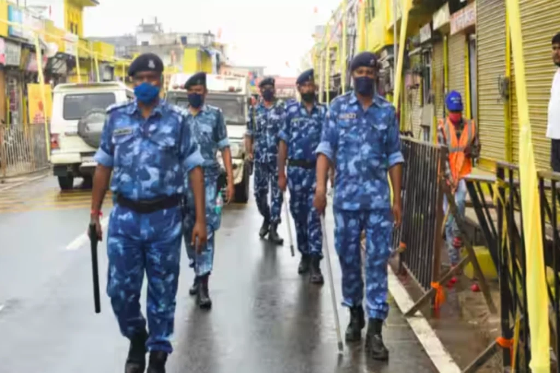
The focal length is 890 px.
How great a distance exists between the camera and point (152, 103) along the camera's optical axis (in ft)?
17.6

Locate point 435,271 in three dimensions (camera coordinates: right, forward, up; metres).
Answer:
(1.25, 7.16, -0.68)

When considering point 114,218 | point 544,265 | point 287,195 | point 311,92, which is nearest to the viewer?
point 544,265

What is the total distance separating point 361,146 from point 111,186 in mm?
1772

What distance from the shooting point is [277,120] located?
11188mm

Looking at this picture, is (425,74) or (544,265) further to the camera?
(425,74)

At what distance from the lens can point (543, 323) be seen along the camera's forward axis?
4.03 m

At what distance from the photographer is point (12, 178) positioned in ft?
76.7

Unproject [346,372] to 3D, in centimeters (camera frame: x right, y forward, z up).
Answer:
(43, 569, -119)

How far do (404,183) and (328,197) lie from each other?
7.58 metres

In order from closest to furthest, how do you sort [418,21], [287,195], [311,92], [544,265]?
[544,265] < [311,92] < [287,195] < [418,21]

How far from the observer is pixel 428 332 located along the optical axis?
659 centimetres

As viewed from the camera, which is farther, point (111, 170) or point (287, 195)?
point (287, 195)

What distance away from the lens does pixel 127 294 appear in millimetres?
5438

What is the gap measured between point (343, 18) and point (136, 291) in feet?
60.6

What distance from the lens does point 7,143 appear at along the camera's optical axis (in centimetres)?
2408

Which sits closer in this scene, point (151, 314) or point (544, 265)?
point (544, 265)

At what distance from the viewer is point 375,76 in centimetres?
623

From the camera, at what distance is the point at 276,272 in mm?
9258

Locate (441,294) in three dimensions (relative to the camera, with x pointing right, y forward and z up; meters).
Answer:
(1.32, 7.28, -0.88)

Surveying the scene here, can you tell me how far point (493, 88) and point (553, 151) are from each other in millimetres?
6176

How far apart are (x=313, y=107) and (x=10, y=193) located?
12272mm

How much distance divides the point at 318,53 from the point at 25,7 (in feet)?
42.7
